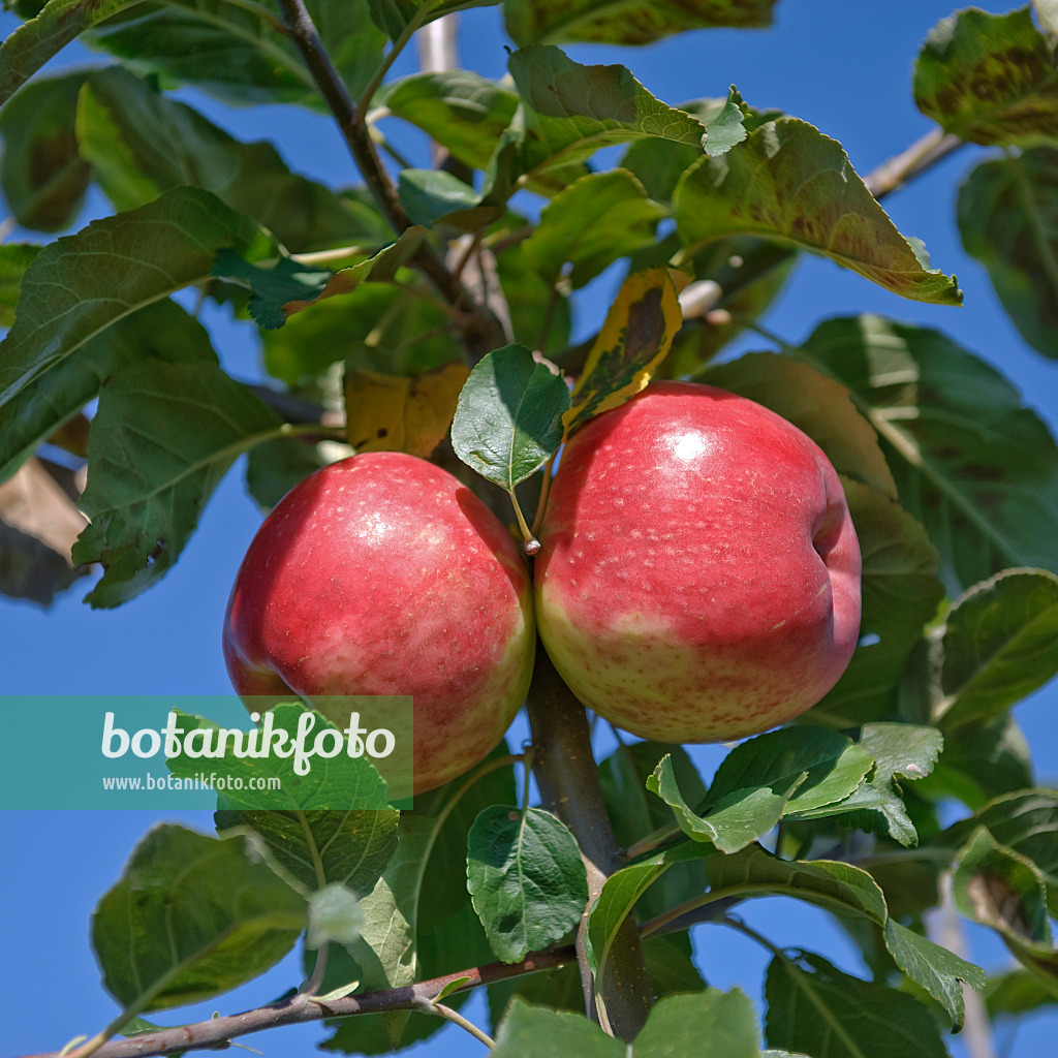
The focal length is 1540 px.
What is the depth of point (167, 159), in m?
0.406
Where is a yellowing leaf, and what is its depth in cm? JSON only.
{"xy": [628, 346], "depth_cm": 33.7}
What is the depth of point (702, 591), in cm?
30.0
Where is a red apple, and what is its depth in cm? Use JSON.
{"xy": [697, 566], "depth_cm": 30.1}
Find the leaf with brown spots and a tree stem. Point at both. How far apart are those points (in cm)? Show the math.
Leaf with brown spots: pixel (802, 209), depth ≈ 32.7 cm
Tree stem: pixel (591, 837), depth ≈ 31.7 cm
Difference in the image plane ≈ 13.9 cm
Depth difference = 32.7 - 31.7 = 1.0 cm
Distance = √(difference in the image plane² + depth difference²) = √(13.9² + 1.0²) = 13.9 cm
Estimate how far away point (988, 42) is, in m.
0.372
